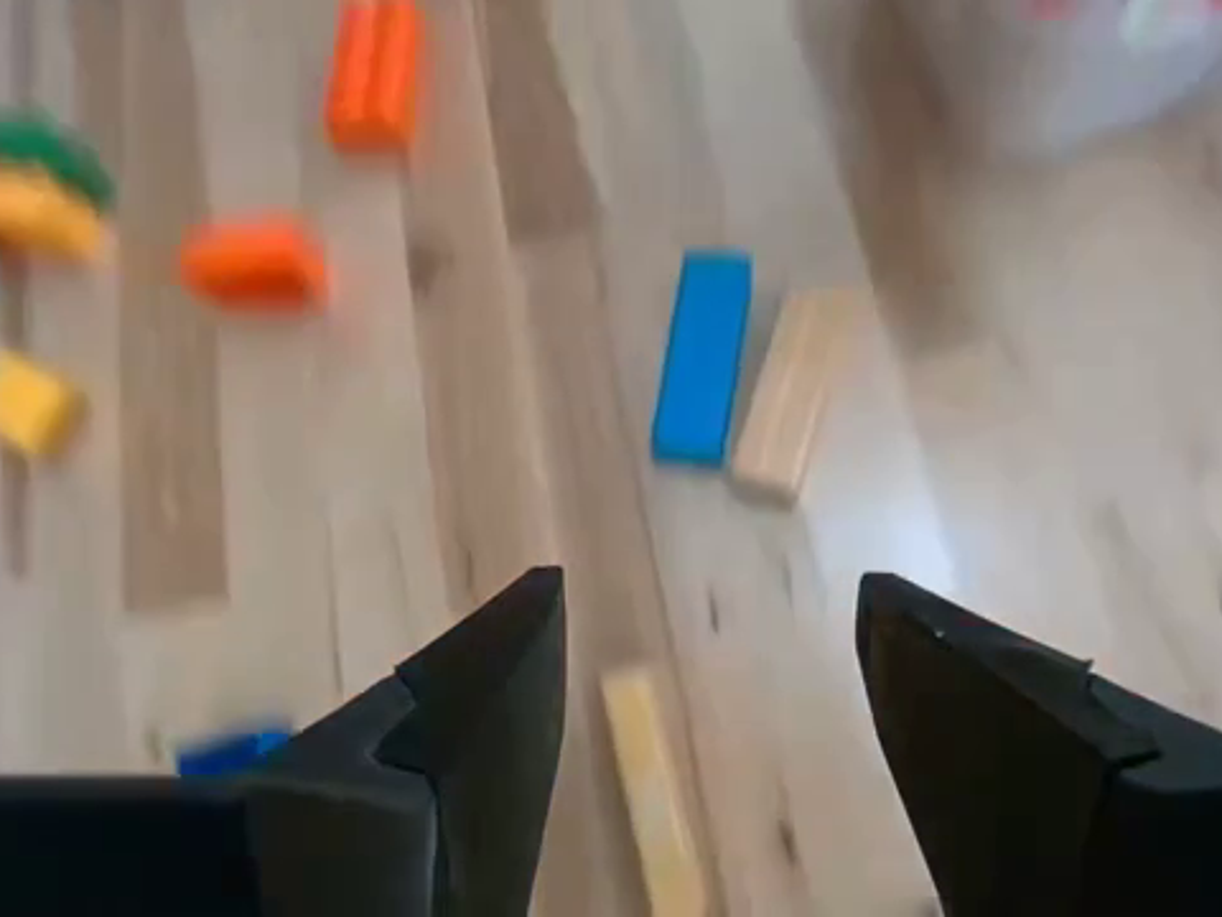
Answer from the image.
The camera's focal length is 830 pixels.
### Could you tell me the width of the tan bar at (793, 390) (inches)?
0.9 inches

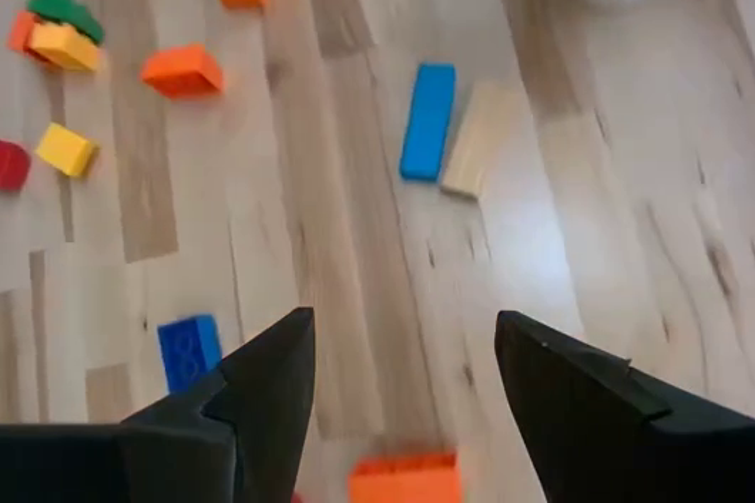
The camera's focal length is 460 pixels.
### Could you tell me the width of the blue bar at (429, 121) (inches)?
1.1 inches

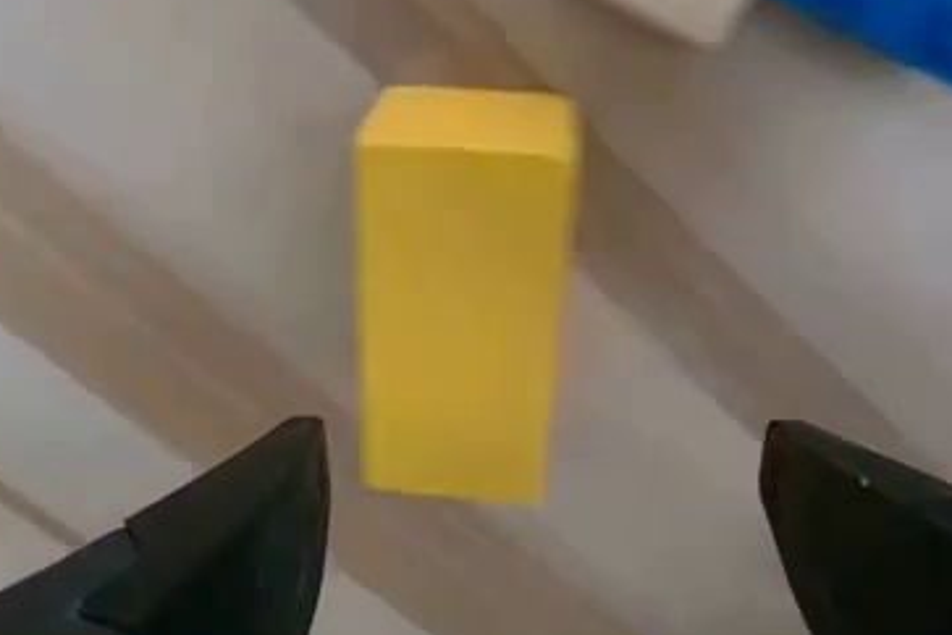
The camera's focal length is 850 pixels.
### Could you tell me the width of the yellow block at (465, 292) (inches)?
1.2 inches

